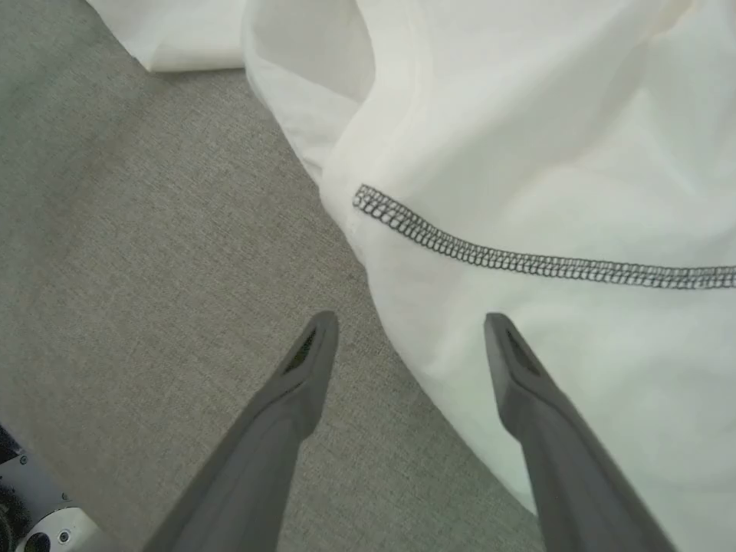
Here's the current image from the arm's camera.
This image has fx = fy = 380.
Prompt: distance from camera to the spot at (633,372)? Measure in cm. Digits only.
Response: 14

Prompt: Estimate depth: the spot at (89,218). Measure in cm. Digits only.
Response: 20

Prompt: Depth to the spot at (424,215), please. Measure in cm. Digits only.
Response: 15

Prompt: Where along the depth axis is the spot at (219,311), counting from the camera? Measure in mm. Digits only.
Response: 168

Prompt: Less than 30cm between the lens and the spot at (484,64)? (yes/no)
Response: yes

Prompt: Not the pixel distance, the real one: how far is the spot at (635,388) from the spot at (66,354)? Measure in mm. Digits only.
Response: 247

